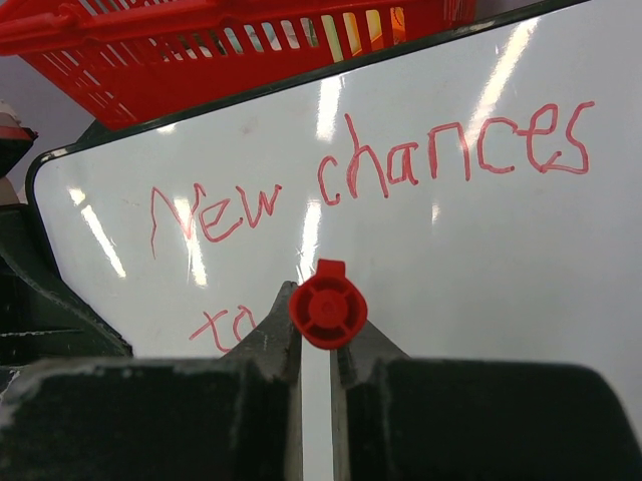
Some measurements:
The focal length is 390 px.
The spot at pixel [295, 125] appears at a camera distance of 0.210m.
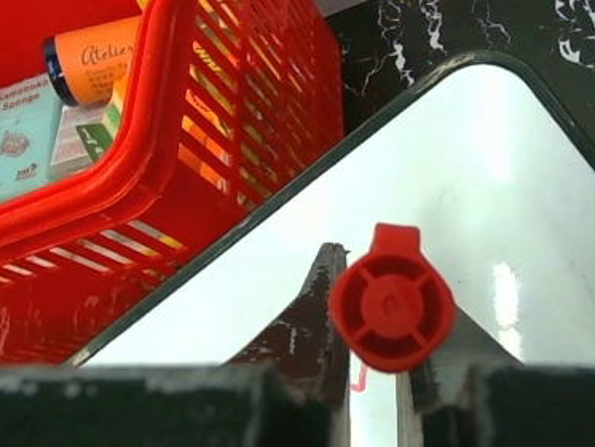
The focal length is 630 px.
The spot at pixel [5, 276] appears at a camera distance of 0.320m.
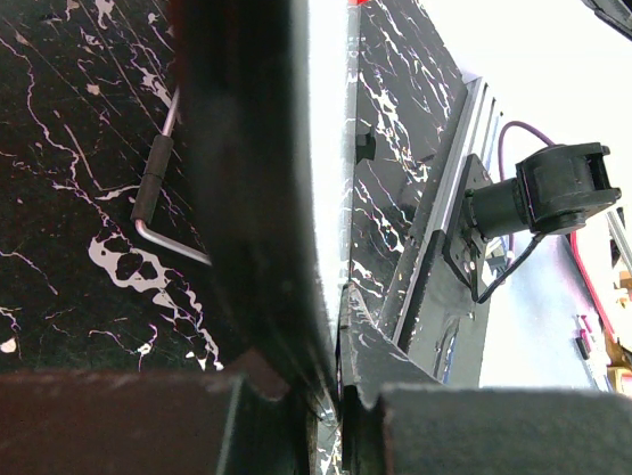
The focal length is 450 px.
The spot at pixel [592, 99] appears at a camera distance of 0.698m.
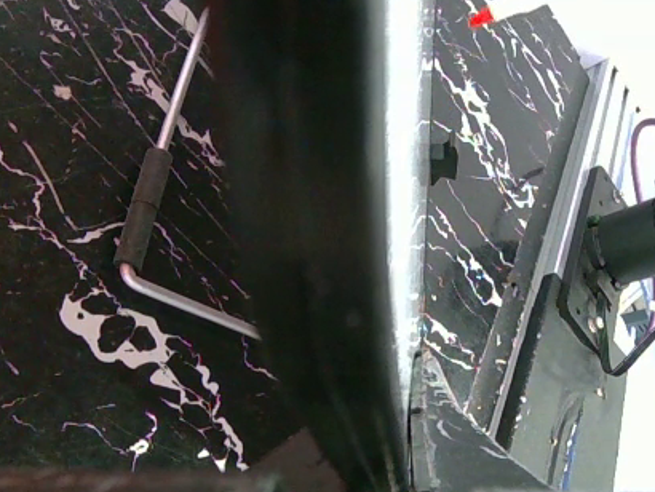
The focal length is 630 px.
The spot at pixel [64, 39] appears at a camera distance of 0.270m.
